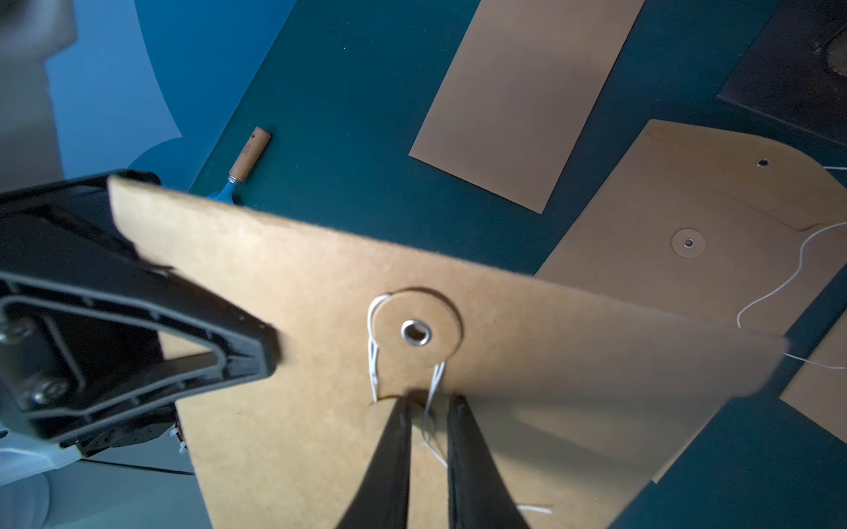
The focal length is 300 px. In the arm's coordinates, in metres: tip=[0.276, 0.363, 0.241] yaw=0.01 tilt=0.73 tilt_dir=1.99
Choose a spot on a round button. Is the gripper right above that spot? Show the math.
Round button: pixel (417, 331)
Spot straight below the gripper: (426, 416)
Error right in the picture ≈ 0.003 m
Error up in the picture ≈ 0.026 m
Picture right, in the arm's axes = (cos(yaw), sin(yaw)) = (cos(0.01), sin(0.01)) = (1.000, 0.010)
Picture up, in the arm's axes = (-sin(yaw), cos(yaw)) = (-0.010, 1.000)
Move = error right × picture right + error up × picture up = 0.003 × (1.000, 0.010) + 0.026 × (-0.010, 1.000) = (0.003, 0.026) m
Target = tip + move = (0.276, 0.363) + (0.003, 0.026) = (0.279, 0.389) m
Length of the move = √(0.003² + 0.026²) = 0.026 m
Lined up (within 0.02 m)? 0.026 ≥ 0.02, so no
